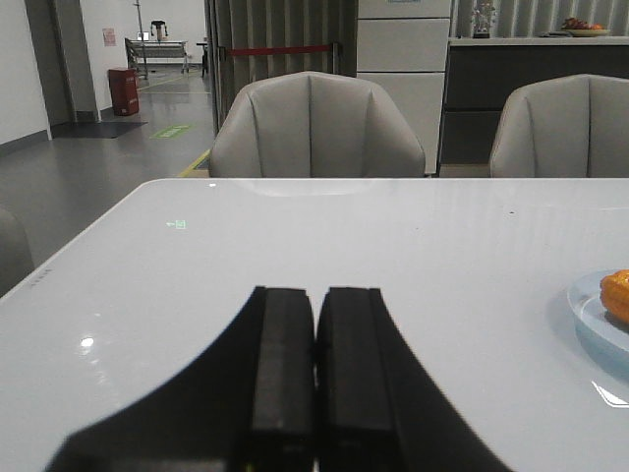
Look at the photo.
In three-dimensional space, how far apart are point [271, 161] and point [54, 283]? Roughly is fine. Write numbers in words.
sixty-seven centimetres
What depth would a depth sensor at the camera report for point [494, 193]? Roughly is fine. Write numbers in words.
eighty-two centimetres
From the camera's point of view, which is nearer: point [501, 147] or point [271, 161]?
point [501, 147]
Checking: how far is point [342, 211] from my camera right now? Roughly is fine. Write numbers in words.
seventy-five centimetres
